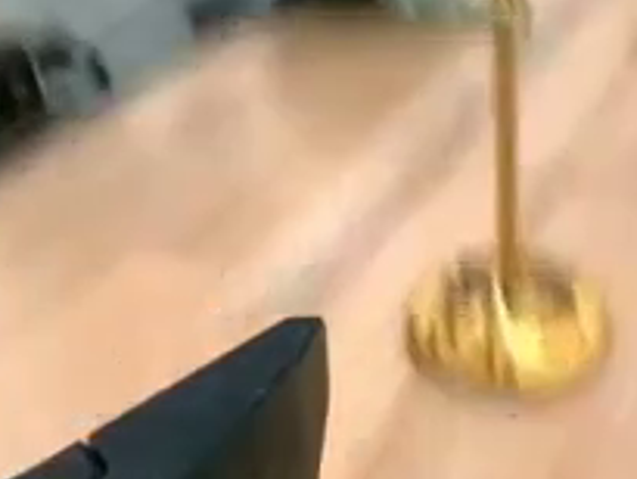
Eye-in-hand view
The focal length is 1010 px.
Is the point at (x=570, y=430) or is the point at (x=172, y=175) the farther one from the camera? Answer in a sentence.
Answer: Of the two, the point at (x=570, y=430) and the point at (x=172, y=175), the farther is the point at (x=172, y=175).
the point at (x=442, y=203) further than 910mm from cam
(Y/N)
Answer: N
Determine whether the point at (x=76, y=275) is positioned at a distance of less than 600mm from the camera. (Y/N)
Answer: Y
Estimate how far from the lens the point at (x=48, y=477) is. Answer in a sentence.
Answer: Judging by eye, the point at (x=48, y=477) is 74mm from the camera.
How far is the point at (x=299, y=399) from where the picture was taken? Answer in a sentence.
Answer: In camera coordinates, the point at (x=299, y=399) has a depth of 96mm.
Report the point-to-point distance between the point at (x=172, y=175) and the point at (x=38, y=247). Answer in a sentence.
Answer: A string stretched from the point at (x=172, y=175) to the point at (x=38, y=247) would measure 67mm.
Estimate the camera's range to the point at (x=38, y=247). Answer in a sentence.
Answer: The distance from the camera to the point at (x=38, y=247) comes out to 420mm.
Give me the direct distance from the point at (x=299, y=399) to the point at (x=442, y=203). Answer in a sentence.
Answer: The estimated distance from the point at (x=442, y=203) to the point at (x=299, y=399) is 324mm.
